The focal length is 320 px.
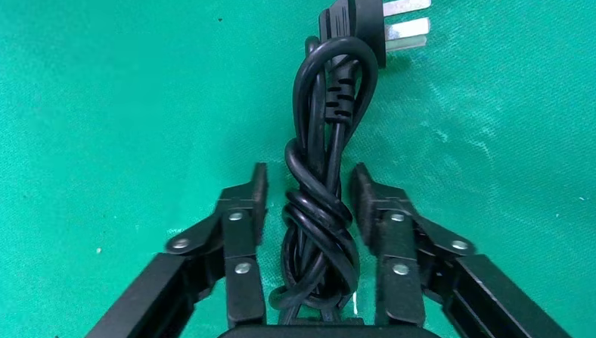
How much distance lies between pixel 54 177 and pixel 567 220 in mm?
314

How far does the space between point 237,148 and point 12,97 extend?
15.7cm

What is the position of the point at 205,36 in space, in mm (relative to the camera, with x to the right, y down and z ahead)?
(-56, -80, 194)

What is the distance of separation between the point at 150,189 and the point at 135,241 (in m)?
0.04

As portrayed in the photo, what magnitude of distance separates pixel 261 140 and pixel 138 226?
10.2 cm

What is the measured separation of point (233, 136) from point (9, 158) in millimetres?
159

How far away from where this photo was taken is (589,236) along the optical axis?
0.19 metres

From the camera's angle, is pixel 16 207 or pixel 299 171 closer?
pixel 299 171

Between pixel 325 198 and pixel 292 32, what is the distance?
0.337 ft

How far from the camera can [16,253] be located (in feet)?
0.74

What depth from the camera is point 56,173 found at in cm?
21.6

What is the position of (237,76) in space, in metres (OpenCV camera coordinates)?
(-0.037, -0.057, 0.196)

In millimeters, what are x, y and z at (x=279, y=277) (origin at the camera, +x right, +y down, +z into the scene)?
(-12, 68, 202)

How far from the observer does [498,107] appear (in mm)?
185

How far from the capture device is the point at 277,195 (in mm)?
199

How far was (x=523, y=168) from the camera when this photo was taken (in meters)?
0.19

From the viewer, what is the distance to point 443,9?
182 millimetres

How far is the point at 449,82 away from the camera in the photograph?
0.610ft

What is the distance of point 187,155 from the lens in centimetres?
20.4
